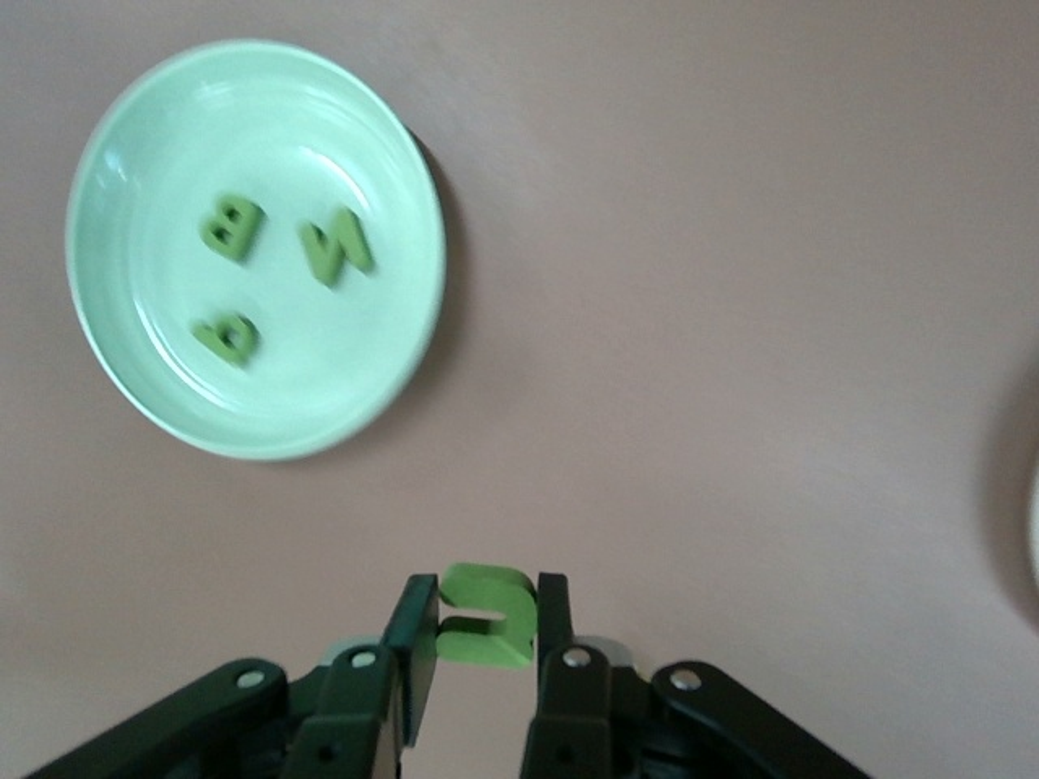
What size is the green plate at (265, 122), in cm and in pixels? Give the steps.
True size ~ 19.9 cm
Edge pixels: (255, 43), (255, 458)
Size in pixels = 458 - 43 = 415 px
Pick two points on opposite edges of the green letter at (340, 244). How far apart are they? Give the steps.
True size ~ 3.1 cm
Edge pixels: (308, 257), (364, 236)
Size in pixels = sqrt((364 - 308)**2 + (257 - 236)**2) = 60 px
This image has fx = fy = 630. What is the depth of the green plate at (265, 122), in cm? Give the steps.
Distance = focal length * true size / size in pixels = 630 * 19.9 / 415 = 30.2 cm
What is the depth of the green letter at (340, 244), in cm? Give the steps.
Distance = focal length * true size / size in pixels = 630 * 3.1 / 60 = 32.5 cm
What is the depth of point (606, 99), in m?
0.30
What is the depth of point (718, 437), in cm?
30.3
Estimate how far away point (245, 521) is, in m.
0.35
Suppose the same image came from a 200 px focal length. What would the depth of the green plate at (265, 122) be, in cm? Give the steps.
Distance = focal length * true size / size in pixels = 200 * 19.9 / 415 = 9.6 cm
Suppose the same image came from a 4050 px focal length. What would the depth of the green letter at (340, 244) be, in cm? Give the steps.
Distance = focal length * true size / size in pixels = 4050 * 3.1 / 60 = 209.2 cm
